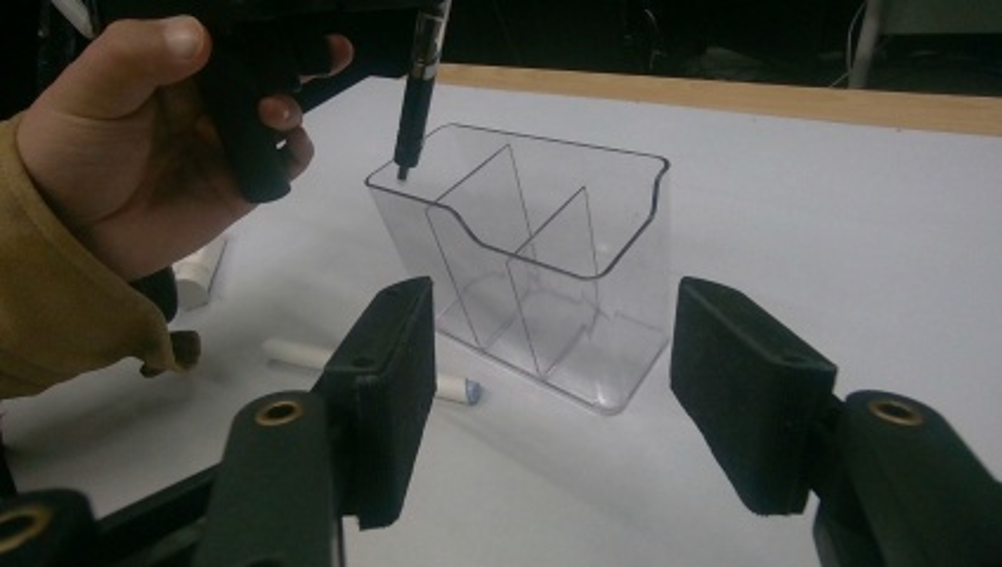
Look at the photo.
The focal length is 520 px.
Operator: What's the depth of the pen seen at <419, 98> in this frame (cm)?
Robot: Maybe 20.9 centimetres.
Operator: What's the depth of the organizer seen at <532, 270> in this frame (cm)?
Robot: Maybe 19.7 centimetres.
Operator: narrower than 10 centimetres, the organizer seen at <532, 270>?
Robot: nope
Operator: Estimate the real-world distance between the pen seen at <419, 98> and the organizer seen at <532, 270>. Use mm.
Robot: About 85 millimetres, straight-line.
